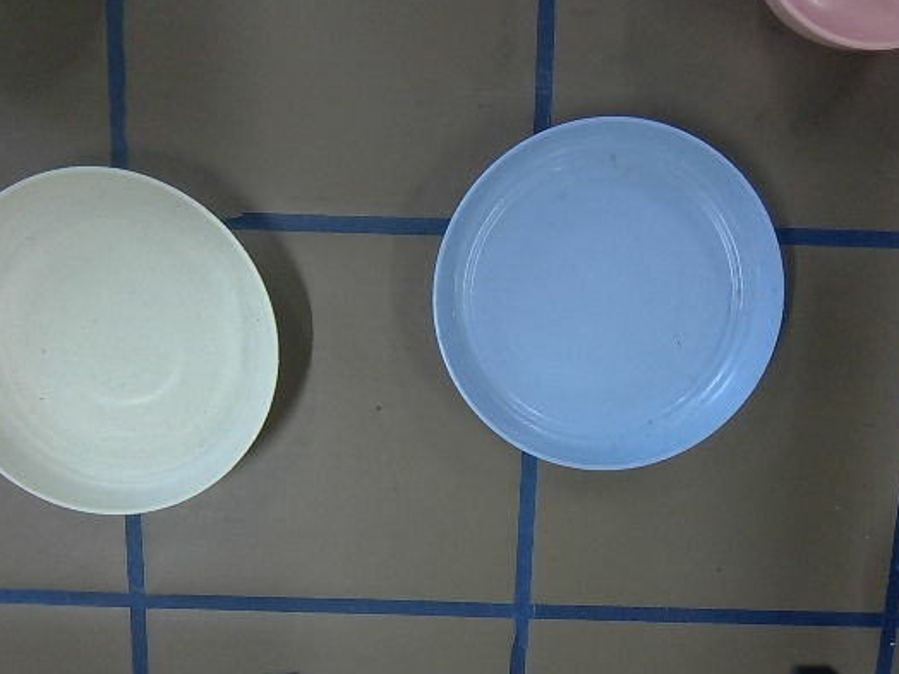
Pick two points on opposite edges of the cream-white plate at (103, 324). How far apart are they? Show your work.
Actual span ≈ 20.1 cm
Edges: (103, 168), (103, 511)
Apparent span = 511 - 168 = 343 px
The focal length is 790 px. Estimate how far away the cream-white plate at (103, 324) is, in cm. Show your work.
Distance = focal length * actual span / apparent span = 790 * 20.1 / 343 = 46.3 cm
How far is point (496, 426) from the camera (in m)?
0.472
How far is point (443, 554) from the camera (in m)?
0.509
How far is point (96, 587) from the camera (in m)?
0.510
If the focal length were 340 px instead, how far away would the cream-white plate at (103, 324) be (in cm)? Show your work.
Distance = focal length * actual span / apparent span = 340 * 20.1 / 343 = 19.9 cm
